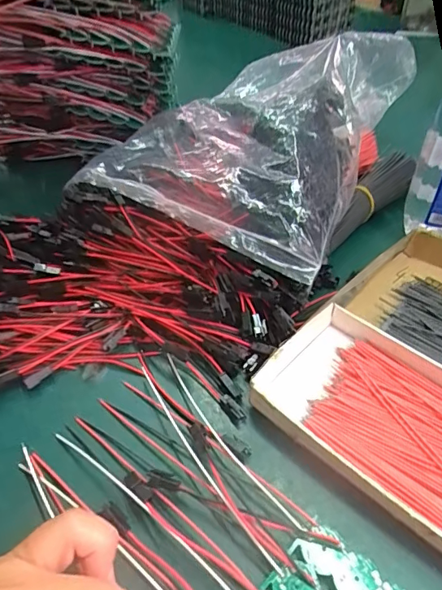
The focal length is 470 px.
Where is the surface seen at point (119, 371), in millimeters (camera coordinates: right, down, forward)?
(-68, 51, 313)

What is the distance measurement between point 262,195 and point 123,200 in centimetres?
11.2

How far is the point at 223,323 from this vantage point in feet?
1.030

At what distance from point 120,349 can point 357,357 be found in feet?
0.528

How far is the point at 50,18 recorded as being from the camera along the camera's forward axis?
41.6cm

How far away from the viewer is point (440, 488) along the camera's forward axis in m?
0.245

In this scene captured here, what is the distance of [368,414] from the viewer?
0.275 metres

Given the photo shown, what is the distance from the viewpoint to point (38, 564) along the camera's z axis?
0.183 meters

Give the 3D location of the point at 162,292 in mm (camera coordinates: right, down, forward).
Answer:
(-42, -2, 334)

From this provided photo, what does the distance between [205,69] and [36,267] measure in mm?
670

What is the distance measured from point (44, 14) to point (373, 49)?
297 mm

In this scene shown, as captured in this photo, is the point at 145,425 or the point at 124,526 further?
the point at 145,425

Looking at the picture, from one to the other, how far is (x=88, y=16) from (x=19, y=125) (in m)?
0.141

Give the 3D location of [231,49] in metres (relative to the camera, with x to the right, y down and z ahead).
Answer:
(0.018, -0.443, 0.841)

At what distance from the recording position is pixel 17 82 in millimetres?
450

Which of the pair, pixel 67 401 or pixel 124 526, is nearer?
pixel 124 526

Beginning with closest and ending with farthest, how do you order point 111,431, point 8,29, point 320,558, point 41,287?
point 320,558 < point 111,431 < point 41,287 < point 8,29

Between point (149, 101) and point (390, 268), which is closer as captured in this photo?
point (390, 268)

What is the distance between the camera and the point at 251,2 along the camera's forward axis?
76.4 centimetres

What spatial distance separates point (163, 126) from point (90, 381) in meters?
0.223

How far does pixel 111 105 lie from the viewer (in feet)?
1.503

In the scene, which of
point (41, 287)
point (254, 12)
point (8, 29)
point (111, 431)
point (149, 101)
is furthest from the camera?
point (254, 12)

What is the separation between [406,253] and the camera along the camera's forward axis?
0.374 meters
